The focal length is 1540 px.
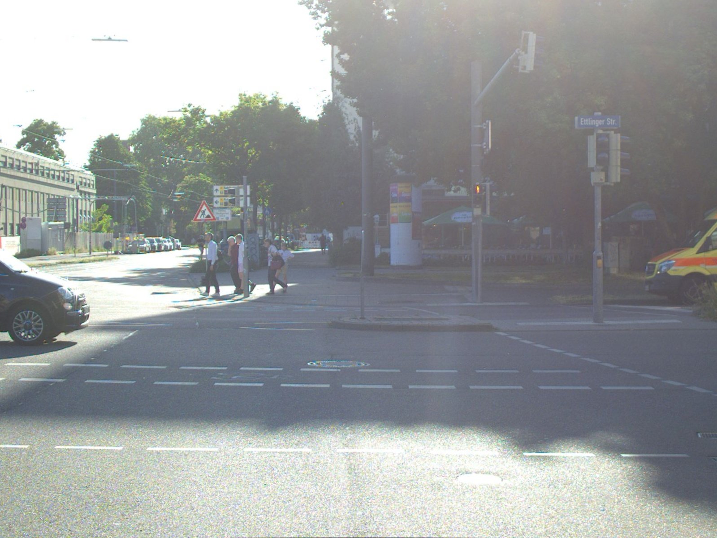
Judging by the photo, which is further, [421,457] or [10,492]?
[421,457]

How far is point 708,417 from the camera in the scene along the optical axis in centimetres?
1408

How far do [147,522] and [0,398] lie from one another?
6.56m

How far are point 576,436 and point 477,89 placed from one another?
33.7 m

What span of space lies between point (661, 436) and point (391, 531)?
4.89 metres

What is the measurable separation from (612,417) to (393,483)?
449 centimetres

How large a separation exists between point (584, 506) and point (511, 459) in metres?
1.93

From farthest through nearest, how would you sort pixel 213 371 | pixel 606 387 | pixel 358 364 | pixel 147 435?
pixel 358 364, pixel 213 371, pixel 606 387, pixel 147 435

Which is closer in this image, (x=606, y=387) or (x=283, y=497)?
(x=283, y=497)

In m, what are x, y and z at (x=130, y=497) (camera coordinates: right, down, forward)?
(-1.39, 1.38, 9.34)

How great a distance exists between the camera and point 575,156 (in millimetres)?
44742

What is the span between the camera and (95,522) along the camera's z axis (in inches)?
338

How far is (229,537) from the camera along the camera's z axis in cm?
809

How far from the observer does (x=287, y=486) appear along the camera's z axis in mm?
9741

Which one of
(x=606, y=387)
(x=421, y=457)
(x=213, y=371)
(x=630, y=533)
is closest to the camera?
(x=630, y=533)

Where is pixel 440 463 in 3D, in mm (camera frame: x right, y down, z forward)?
(583, 1381, 10975)

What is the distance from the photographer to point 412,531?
27.6ft

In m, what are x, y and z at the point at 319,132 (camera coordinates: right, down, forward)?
(-2.01, -7.00, 78.91)

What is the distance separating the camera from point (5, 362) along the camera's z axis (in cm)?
1858

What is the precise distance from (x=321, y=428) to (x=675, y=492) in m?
3.79

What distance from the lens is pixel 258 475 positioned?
33.3 feet

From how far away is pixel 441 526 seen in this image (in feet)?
28.1

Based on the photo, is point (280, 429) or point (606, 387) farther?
point (606, 387)
